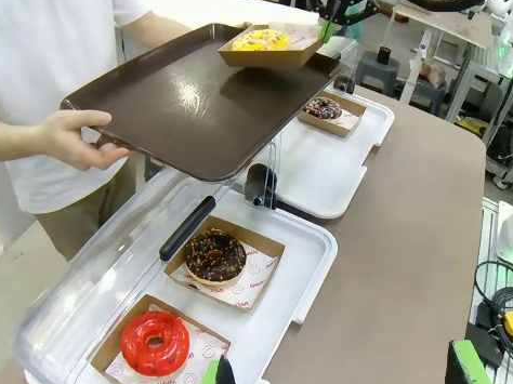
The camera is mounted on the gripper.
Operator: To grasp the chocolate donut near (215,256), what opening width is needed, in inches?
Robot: 3.6in
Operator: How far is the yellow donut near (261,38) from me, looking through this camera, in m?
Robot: 0.560m
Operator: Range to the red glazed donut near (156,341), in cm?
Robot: 48.5cm
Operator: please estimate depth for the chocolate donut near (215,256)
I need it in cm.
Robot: 57.1cm
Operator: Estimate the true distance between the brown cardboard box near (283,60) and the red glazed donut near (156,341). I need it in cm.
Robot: 43.5cm
